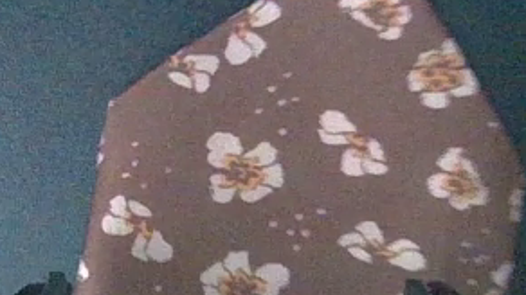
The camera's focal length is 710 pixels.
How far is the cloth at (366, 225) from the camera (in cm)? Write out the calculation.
Physical size ≈ 7.1 cm
Edge pixels: (93, 206), (514, 236)
Size in pixels = sqrt((514 - 93)^2 + (236 - 206)^2) = 422 px
Depth = focal length * physical size / size in pixels = 710 * 7.1 / 422 = 11.9 cm
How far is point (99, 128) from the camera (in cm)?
11.2
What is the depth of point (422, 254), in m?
0.118
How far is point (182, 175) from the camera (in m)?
0.114
